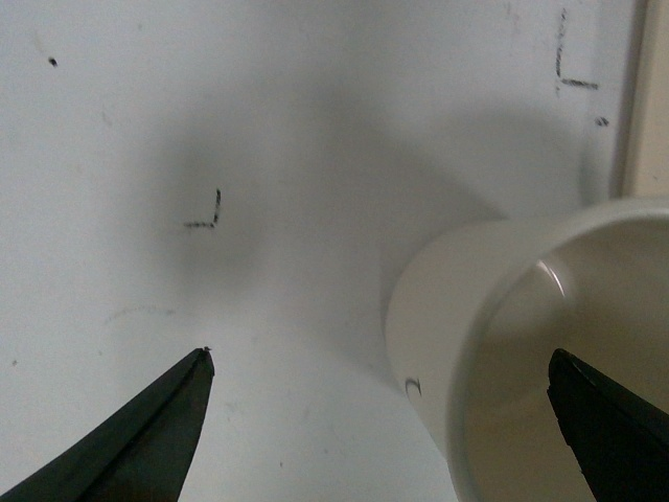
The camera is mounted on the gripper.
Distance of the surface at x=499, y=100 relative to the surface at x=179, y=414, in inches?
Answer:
about 6.6 in
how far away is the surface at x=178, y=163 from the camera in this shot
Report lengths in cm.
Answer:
about 16.4 cm
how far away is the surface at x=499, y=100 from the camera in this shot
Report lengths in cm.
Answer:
about 17.6 cm
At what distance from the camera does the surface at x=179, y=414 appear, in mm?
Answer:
about 83 mm
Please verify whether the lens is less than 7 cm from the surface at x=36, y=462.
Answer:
no
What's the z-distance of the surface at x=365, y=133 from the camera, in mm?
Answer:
about 170 mm
